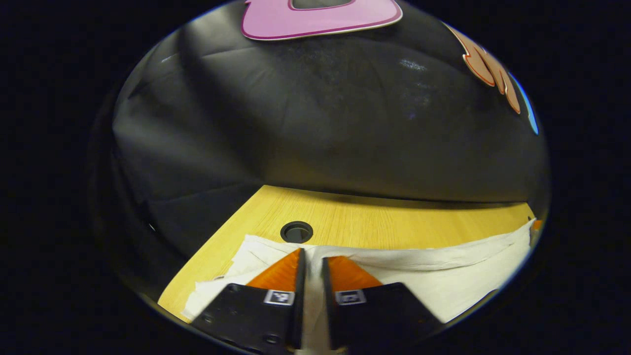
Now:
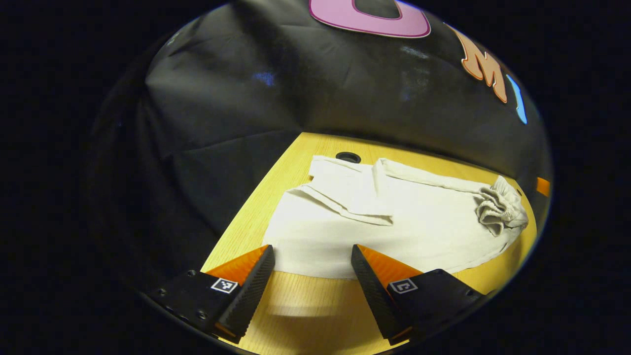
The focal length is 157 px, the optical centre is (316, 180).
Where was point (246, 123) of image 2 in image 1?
[196, 178]
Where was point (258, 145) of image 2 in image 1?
[212, 201]
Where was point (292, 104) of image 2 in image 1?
[239, 155]
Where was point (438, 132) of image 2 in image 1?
[439, 176]
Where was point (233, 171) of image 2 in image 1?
[194, 225]
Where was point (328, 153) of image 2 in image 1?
[275, 222]
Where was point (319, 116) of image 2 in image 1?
[271, 168]
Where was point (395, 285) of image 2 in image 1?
on the gripper
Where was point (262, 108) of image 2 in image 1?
[209, 161]
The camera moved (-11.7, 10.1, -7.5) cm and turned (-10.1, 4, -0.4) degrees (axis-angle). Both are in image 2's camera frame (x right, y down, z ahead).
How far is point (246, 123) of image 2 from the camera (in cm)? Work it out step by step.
Same point in image 1: (196, 178)
Lens distortion: too large to triangulate
Depth ~ 32.8 cm
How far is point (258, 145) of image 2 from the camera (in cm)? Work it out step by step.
Same point in image 1: (212, 201)
Lens distortion: too large to triangulate
Depth ~ 37.1 cm
